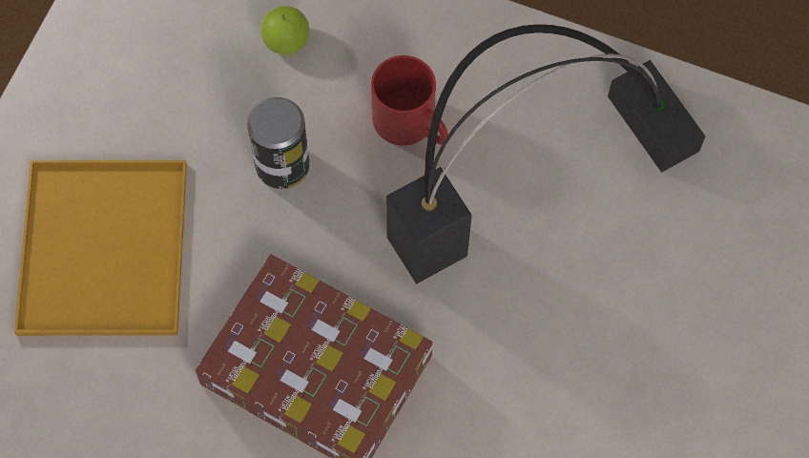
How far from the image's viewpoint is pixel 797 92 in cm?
285.5

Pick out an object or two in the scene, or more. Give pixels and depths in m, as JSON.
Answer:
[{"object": "mug", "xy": [404, 93], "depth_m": 2.013}, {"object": "can", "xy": [279, 142], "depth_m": 1.856}]

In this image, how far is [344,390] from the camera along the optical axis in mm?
1813

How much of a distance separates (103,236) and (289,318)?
26.4cm

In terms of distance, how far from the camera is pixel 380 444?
72.73 inches

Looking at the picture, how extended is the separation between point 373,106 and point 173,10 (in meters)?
0.309

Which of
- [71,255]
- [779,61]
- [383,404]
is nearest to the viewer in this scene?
[383,404]

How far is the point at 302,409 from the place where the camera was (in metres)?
1.804

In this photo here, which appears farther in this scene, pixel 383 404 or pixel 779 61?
pixel 779 61

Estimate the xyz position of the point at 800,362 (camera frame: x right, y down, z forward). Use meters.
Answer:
(0.459, 0.154, 1.887)

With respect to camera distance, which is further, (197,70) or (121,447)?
(197,70)

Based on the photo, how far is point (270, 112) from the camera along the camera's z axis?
1871mm

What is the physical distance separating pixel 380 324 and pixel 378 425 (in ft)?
0.383

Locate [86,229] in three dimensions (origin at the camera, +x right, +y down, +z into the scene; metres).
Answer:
(-0.379, 0.001, 1.943)

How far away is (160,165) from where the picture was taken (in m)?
1.975

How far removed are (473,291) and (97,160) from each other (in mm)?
481

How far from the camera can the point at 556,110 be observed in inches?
79.13

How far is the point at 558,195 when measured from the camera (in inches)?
77.41
